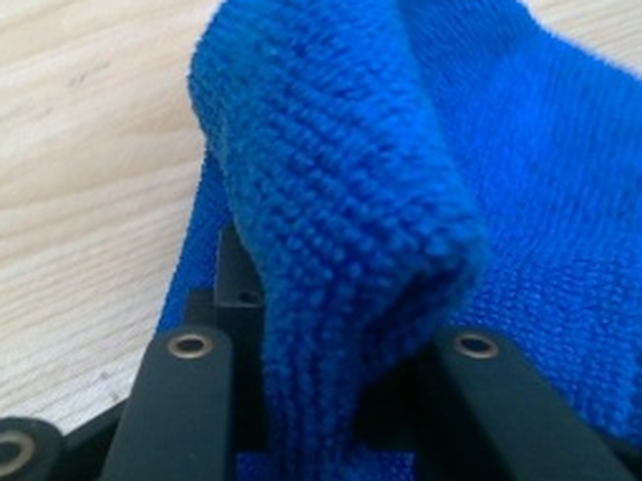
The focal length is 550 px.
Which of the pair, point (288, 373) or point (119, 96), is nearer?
point (288, 373)

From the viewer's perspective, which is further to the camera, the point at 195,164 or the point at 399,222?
the point at 195,164

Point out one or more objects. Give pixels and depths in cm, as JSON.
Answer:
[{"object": "blue cloth", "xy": [366, 215], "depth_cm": 6.8}]

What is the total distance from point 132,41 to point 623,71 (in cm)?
14.0

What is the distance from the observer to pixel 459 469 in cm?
6.6

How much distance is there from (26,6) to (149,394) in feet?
0.57

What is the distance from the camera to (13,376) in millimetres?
119

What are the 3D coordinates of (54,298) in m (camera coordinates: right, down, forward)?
(-0.066, 0.014, 0.128)

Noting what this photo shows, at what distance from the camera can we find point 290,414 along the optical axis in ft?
0.25

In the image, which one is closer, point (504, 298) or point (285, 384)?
point (285, 384)

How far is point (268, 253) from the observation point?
0.08 metres

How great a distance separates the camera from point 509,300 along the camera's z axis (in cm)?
11.1

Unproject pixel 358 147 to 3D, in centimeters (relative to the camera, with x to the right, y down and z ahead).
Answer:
(0.5, -1.2, 7.2)

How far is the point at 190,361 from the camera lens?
0.224 ft

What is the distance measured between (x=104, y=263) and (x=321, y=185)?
8.2 cm

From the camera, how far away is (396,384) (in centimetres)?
8.0

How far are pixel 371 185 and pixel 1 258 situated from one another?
0.358 ft

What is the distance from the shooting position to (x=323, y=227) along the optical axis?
2.82 inches
